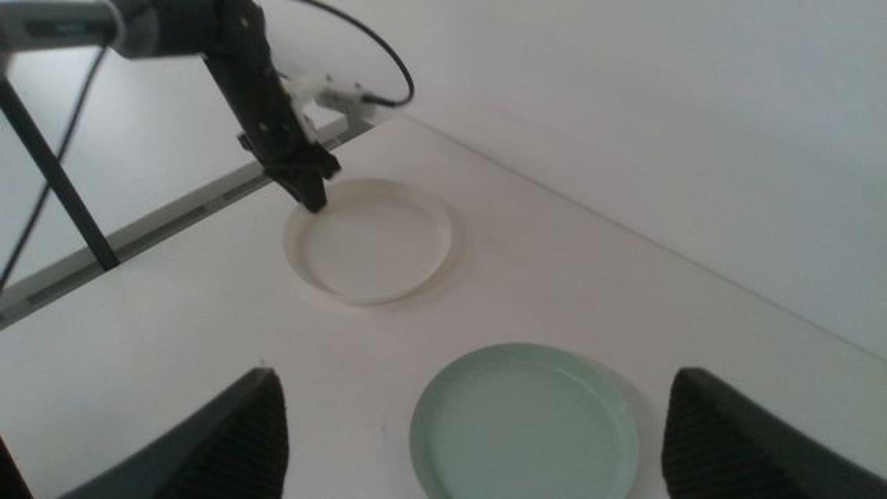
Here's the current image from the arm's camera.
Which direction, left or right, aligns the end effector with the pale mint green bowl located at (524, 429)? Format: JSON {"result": "right"}
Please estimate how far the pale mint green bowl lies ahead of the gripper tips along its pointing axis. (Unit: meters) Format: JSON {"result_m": 0.346}
